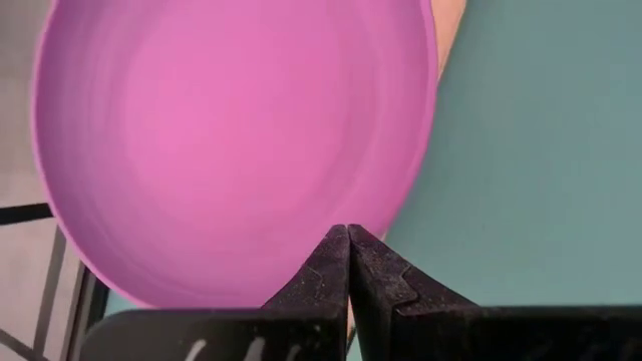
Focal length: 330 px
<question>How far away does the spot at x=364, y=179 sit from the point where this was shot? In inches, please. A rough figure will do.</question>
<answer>6 inches.</answer>
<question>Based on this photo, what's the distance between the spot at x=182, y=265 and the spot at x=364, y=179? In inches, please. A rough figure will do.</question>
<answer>4 inches.</answer>
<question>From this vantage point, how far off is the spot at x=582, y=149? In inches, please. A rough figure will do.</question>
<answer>7 inches.</answer>
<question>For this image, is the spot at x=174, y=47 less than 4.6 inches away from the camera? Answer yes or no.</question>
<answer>No.</answer>
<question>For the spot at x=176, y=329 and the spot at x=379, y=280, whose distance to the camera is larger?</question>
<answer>The spot at x=379, y=280.</answer>
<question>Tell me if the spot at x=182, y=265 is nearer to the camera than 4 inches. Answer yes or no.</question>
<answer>No.</answer>
